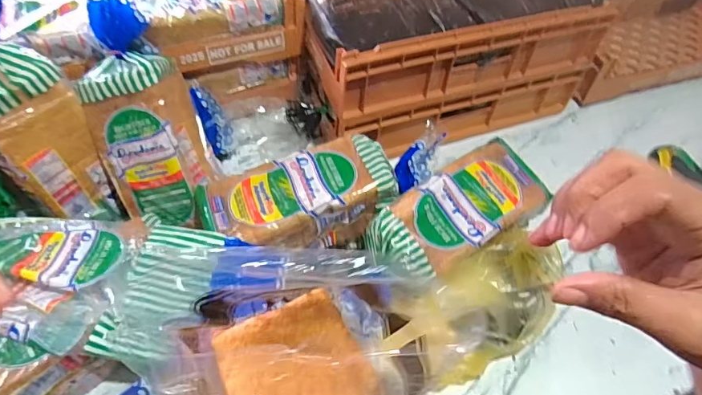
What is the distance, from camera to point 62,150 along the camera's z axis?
62.0 cm

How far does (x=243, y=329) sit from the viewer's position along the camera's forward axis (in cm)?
39.1

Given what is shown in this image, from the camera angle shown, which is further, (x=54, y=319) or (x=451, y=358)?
(x=451, y=358)

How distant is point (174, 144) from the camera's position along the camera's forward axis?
0.633 metres

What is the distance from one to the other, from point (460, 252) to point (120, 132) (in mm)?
484

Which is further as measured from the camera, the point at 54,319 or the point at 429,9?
the point at 429,9

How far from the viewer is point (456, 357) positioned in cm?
58.8

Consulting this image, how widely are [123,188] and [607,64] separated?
2.816 ft

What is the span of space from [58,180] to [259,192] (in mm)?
270

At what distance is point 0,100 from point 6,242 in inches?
6.81

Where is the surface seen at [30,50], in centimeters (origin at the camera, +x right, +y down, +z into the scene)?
(-42.8, -19.6, 61.0)

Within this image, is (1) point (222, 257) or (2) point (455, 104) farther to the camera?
(2) point (455, 104)

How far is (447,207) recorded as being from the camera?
2.059ft

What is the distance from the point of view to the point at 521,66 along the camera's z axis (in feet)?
2.494

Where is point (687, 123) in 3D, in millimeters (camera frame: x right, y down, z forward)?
(657, -146, 893)

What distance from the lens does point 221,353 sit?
1.244 ft

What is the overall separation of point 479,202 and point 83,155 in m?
0.557

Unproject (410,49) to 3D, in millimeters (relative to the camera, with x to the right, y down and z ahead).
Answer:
(85, -212, 649)

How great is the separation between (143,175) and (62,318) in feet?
0.697

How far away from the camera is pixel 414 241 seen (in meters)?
0.588

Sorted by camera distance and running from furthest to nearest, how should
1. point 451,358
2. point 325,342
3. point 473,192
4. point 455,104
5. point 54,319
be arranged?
point 455,104 > point 473,192 > point 451,358 > point 54,319 > point 325,342

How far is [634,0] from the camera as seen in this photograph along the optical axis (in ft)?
3.516

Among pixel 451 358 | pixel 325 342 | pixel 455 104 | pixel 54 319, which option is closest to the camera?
pixel 325 342
